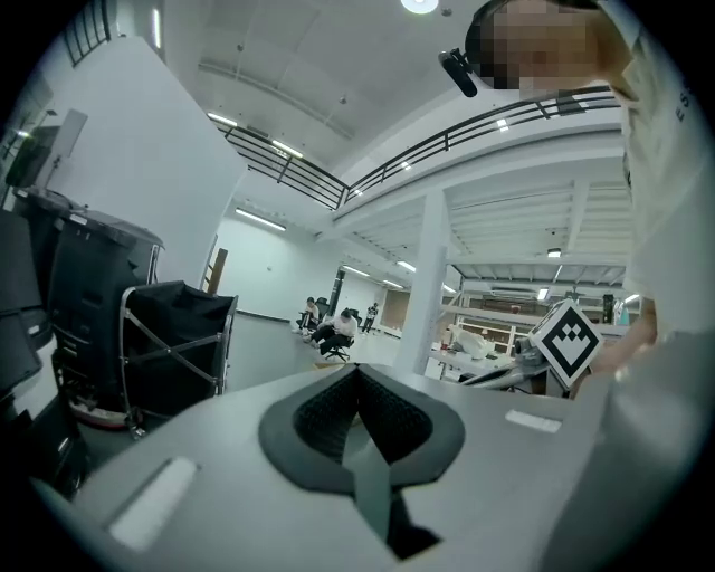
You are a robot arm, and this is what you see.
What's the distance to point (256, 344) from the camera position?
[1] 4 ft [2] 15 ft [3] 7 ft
[3] 7 ft
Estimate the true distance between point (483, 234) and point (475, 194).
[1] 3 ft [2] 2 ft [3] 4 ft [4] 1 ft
[3] 4 ft
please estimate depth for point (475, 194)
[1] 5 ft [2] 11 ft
[1] 5 ft
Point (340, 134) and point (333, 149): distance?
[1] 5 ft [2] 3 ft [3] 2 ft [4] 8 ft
[3] 2 ft
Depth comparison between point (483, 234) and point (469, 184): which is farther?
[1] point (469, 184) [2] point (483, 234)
[2] point (483, 234)
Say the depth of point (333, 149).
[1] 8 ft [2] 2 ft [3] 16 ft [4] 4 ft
[3] 16 ft
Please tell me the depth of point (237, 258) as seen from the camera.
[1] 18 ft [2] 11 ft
[2] 11 ft
